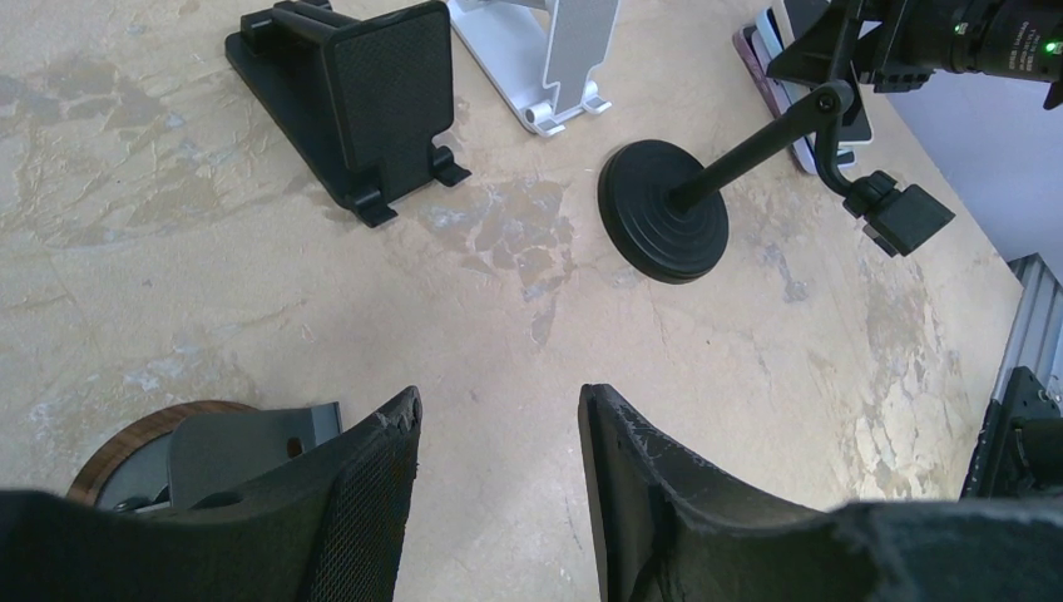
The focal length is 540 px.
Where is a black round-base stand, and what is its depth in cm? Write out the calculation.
Pixel: (670, 238)
Edges: (622, 148), (702, 275)
Apparent size = √((702 - 622)² + (275 - 148)²) = 150 px
Real size ≈ 10.9 cm
Distance = focal length × real size / apparent size = 540 × 10.9 / 150 = 39.2 cm
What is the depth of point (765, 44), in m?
0.504
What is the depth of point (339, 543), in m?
0.088
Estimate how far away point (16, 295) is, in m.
0.225
